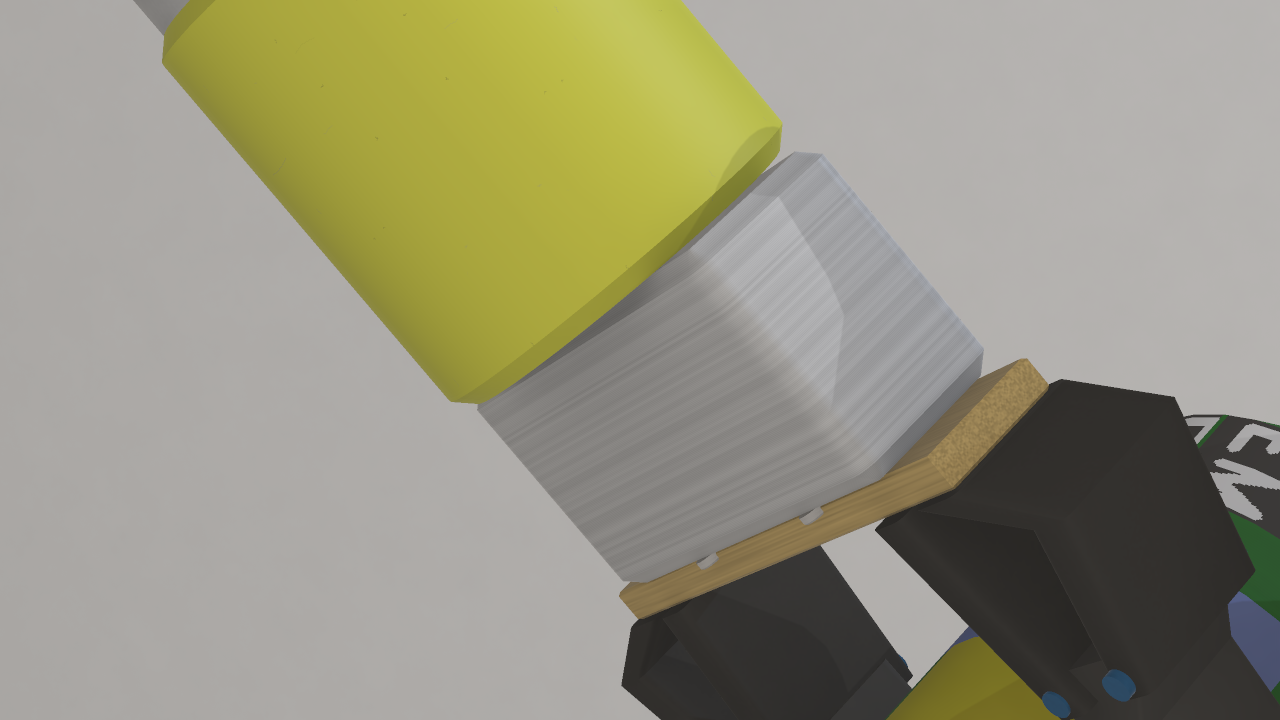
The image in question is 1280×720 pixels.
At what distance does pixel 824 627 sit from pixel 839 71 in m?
2.700

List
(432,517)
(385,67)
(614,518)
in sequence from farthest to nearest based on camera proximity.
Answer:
(432,517)
(614,518)
(385,67)

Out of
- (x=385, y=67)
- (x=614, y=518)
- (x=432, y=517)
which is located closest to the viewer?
(x=385, y=67)

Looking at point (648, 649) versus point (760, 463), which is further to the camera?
point (648, 649)

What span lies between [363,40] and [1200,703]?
0.151m

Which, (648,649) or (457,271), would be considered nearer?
(457,271)

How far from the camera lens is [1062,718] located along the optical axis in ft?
1.361

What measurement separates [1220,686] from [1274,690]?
22 millimetres

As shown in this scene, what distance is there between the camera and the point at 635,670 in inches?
19.60

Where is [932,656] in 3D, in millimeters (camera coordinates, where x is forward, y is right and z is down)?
(3201, 320, 325)

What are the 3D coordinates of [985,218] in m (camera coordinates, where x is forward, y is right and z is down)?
(3.119, 0.369, -0.151)

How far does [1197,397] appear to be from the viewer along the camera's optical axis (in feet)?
10.045

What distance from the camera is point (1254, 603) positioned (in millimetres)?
443

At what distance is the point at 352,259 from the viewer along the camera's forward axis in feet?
1.411

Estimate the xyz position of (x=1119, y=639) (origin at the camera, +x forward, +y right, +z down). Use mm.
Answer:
(395, 65, 38)

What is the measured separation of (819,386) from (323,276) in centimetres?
302.7

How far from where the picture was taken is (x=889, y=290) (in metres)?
0.417

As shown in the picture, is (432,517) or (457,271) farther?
(432,517)

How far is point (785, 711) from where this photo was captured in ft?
1.573

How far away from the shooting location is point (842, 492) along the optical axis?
16.50 inches

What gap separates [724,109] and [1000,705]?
0.320 ft

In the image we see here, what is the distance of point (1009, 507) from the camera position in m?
0.393

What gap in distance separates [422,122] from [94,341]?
10.428ft
